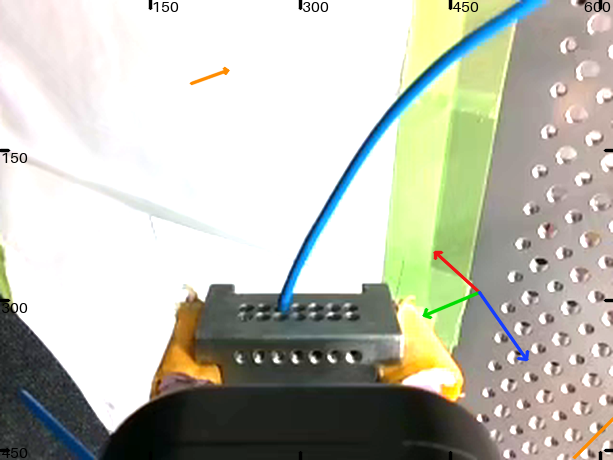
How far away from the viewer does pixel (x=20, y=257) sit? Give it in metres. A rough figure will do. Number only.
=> 0.53
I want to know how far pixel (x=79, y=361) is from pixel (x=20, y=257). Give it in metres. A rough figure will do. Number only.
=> 0.12
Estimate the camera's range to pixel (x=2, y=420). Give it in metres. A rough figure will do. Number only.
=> 0.53
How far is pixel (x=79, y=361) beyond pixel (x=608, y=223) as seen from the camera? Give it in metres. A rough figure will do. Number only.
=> 0.28
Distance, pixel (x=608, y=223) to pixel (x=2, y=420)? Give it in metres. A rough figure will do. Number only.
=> 0.52
